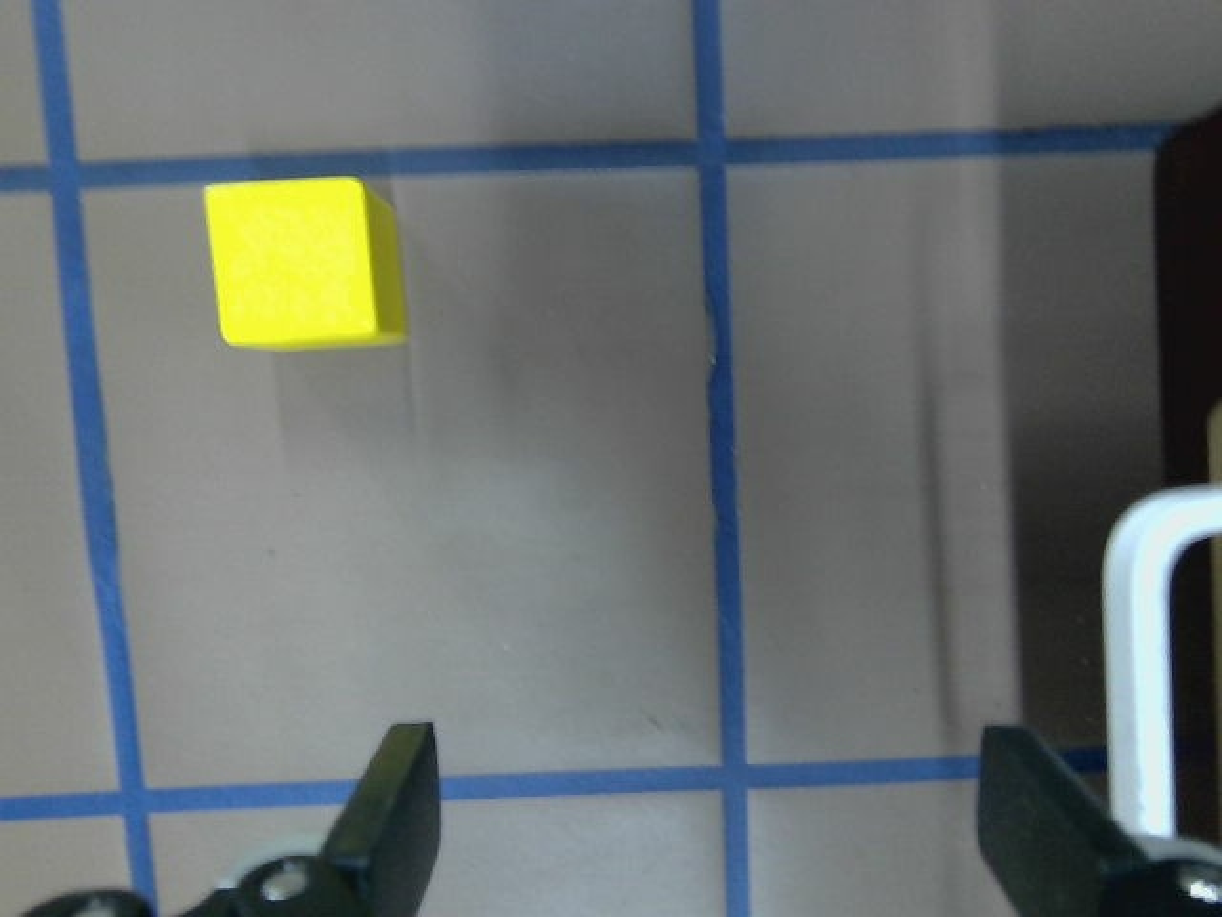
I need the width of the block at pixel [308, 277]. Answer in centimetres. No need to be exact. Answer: approximately 6 cm
